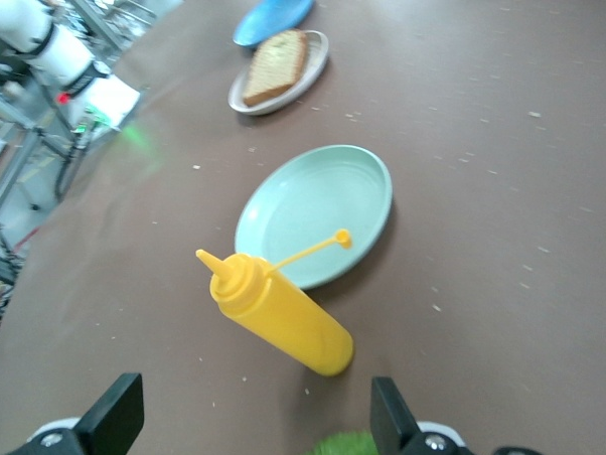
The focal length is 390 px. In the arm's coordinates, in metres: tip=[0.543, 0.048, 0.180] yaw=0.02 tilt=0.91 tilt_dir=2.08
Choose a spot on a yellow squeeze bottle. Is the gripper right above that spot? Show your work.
Yellow squeeze bottle: at (251, 291)
Spot straight below the gripper: (400, 448)
Offset right in the picture ≈ -0.036 m
Offset up in the picture ≈ 0.077 m
Picture right, in the arm's axes = (cos(yaw), sin(yaw)) = (cos(0.02), sin(0.02)) = (1.000, 0.020)
Picture up, in the arm's axes = (-sin(yaw), cos(yaw)) = (-0.020, 1.000)
Move = offset right * picture right + offset up * picture up = -0.036 * (1.000, 0.020) + 0.077 * (-0.020, 1.000) = (-0.038, 0.076) m
New position = tip + move = (0.543, 0.048) + (-0.038, 0.076) = (0.505, 0.124) m
Distance to move = sqrt((-0.038)^2 + 0.076^2) = 0.085 m
Lined up (within 0.02 m)? 0.085 >= 0.02, so no
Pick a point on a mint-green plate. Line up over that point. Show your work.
Mint-green plate: at (331, 188)
Spot straight below the gripper: (400, 448)
Offset right in the picture ≈ -0.027 m
Offset up in the picture ≈ 0.287 m
Picture right, in the arm's axes = (cos(yaw), sin(yaw)) = (cos(0.02), sin(0.02)) = (1.000, 0.020)
Picture up, in the arm's axes = (-sin(yaw), cos(yaw)) = (-0.020, 1.000)
Move = offset right * picture right + offset up * picture up = -0.027 * (1.000, 0.020) + 0.287 * (-0.020, 1.000) = (-0.033, 0.286) m
New position = tip + move = (0.543, 0.048) + (-0.033, 0.286) = (0.510, 0.334) m
Distance to move = sqrt((-0.033)^2 + 0.286^2) = 0.288 m
Lined up to begin with (within 0.02 m)? 0.288 >= 0.02, so no
